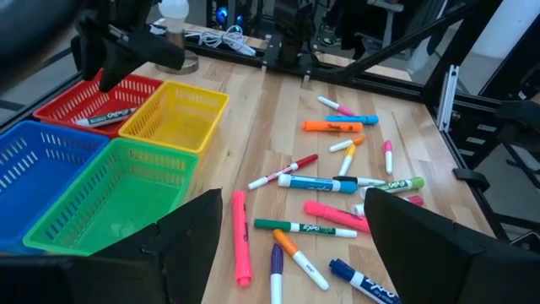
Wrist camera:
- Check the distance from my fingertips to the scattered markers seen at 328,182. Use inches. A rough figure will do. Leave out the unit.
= 12
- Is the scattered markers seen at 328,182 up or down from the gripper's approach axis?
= down
